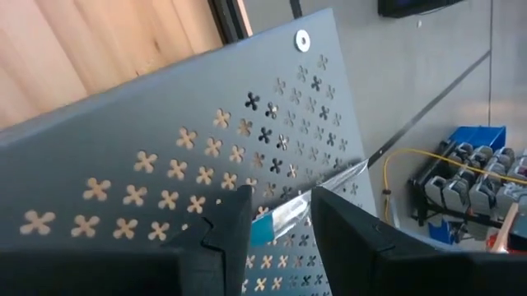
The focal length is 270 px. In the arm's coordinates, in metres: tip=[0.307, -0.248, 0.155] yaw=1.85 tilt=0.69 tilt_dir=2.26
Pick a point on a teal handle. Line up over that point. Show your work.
Teal handle: at (262, 232)
Going straight down, the gripper lands at: (268, 188)
Error right in the image ≈ -0.004 m
Error up in the image ≈ -0.019 m
Image right, in the arm's axes = (cos(yaw), sin(yaw)) = (cos(1.85), sin(1.85)) = (-0.276, 0.961)
Image up, in the arm's axes = (-sin(yaw), cos(yaw)) = (-0.961, -0.276)
Move = error right × image right + error up × image up = -0.004 × (-0.276, 0.961) + (-0.019) × (-0.961, -0.276) = (0.019, 0.001) m
New position = tip + move = (0.307, -0.248) + (0.019, 0.001) = (0.326, -0.247) m
Length of the move = √(0.019² + 0.001²) = 0.019 m
Already lined up (within 0.02 m)? 0.019 < 0.02, so yes
